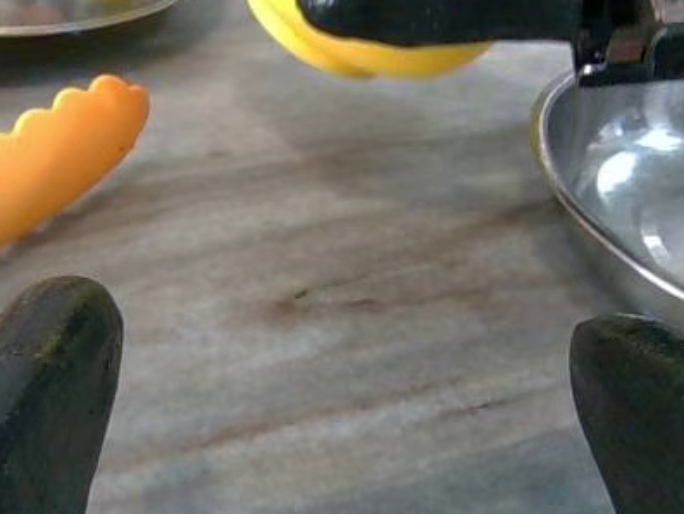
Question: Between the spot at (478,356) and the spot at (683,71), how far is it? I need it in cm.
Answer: 8.0

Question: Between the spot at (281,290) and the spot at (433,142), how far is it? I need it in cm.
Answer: 9.3

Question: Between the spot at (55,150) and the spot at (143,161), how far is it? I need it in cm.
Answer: 4.8

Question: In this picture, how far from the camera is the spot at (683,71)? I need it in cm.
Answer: 15.6

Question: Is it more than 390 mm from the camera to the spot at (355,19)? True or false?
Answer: false

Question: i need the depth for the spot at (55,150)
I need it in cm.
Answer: 17.7

